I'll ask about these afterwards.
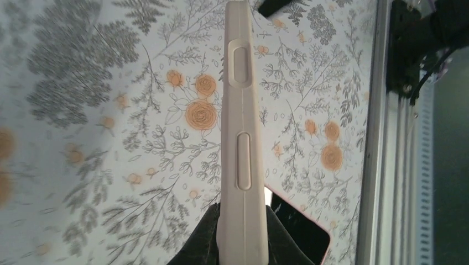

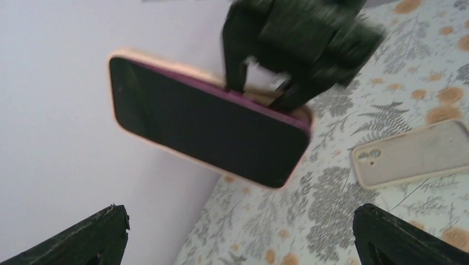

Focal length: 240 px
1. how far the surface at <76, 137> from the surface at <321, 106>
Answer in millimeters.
Just about 467 mm.
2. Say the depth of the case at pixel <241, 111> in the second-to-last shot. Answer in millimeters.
79 mm, roughly.
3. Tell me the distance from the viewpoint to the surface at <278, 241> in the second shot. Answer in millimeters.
Approximately 414 mm.
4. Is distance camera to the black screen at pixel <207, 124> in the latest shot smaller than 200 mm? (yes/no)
Yes
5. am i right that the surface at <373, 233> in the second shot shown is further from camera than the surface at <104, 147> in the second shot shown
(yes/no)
No
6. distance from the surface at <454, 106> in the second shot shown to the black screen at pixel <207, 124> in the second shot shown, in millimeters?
The distance is about 390 mm.
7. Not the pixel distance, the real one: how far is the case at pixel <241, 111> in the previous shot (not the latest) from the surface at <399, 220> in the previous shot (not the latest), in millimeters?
About 418 mm.
